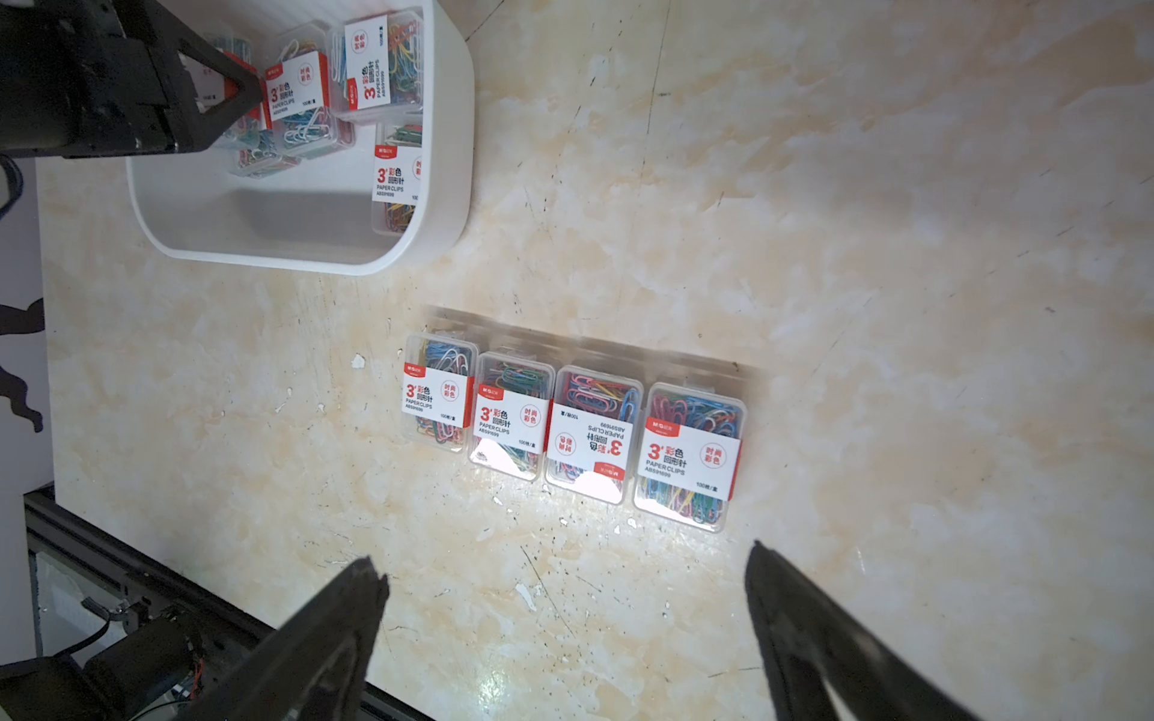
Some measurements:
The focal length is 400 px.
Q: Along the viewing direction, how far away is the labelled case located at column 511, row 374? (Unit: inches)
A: 9.9
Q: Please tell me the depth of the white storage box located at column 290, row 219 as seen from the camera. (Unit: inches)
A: 12.5
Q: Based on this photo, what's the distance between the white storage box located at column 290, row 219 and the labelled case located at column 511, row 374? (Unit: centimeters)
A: 22.2
